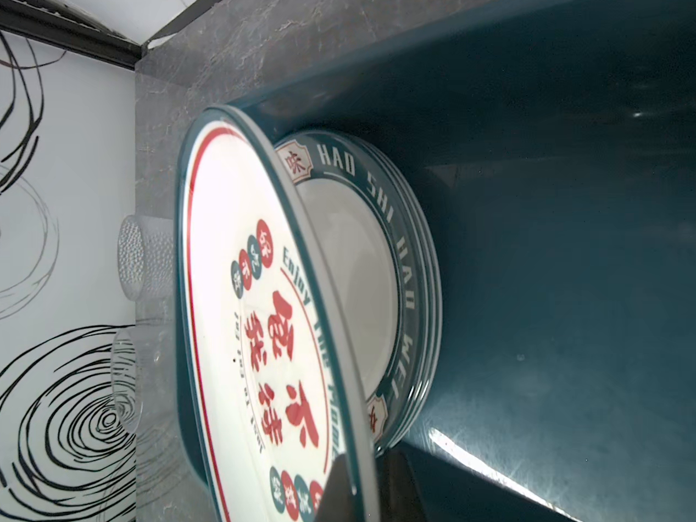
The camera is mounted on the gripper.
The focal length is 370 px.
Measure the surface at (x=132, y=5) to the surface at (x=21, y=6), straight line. ~138 mm.
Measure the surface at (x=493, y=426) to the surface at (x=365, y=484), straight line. ~145 mm.
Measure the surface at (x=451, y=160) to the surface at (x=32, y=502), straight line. ~754 mm.
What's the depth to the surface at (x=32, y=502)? ~575 mm.
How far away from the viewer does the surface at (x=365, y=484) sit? ~70 mm.
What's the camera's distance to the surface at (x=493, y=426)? ~189 mm.
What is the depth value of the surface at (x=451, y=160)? ~201 mm.
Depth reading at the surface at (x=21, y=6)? ~501 mm.
